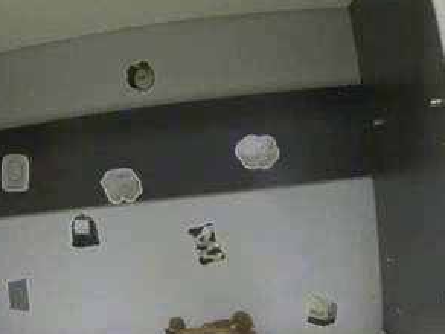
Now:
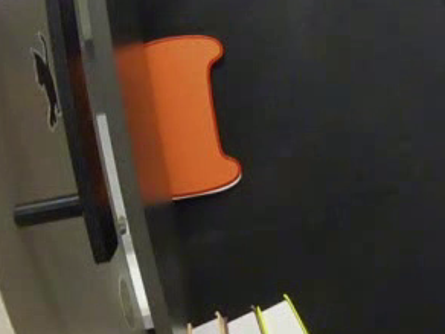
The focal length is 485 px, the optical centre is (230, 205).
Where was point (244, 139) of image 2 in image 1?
hidden
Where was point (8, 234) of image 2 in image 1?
moved
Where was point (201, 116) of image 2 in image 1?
hidden
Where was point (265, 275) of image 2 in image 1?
out of view
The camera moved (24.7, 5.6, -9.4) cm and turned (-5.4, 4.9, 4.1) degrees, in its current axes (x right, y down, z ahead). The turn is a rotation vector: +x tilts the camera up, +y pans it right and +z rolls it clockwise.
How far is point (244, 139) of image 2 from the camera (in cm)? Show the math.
Same point in image 1: hidden, so can't triangulate
Estimated depth ≈ 84.5 cm
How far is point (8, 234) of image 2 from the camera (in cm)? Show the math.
Same point in image 1: it moved, so can't triangulate
Estimated depth ≈ 16.0 cm
